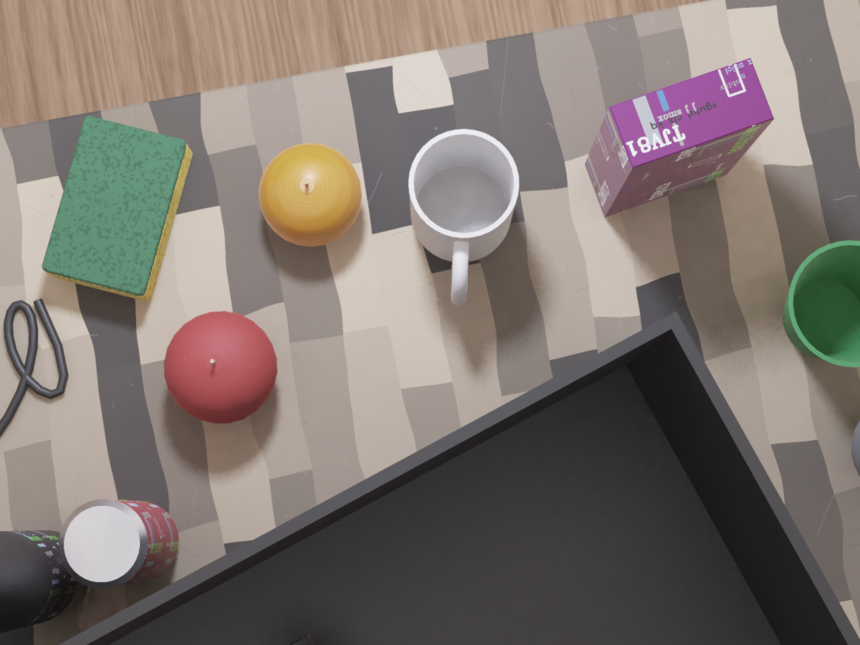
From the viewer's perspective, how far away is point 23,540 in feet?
3.264

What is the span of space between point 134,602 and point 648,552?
34.6 centimetres

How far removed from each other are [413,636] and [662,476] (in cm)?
19.8

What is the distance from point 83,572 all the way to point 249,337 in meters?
0.189

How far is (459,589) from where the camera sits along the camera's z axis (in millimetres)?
1124

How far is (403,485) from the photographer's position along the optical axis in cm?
113.0

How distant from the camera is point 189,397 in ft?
3.554

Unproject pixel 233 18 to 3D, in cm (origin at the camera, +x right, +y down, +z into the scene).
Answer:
(-21.0, -32.4, 179.6)

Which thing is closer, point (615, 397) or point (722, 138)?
point (722, 138)

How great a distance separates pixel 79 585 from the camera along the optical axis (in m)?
1.097

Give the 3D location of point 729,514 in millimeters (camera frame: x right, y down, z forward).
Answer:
(187, 120, 1052)

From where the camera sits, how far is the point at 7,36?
1.794 m

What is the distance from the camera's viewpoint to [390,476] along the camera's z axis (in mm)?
916

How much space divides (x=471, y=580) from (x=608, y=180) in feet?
0.920

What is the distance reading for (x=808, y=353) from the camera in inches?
43.88

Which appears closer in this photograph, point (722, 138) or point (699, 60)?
point (722, 138)

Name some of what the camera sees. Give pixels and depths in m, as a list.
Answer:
- mug [462,199]: 1.154 m
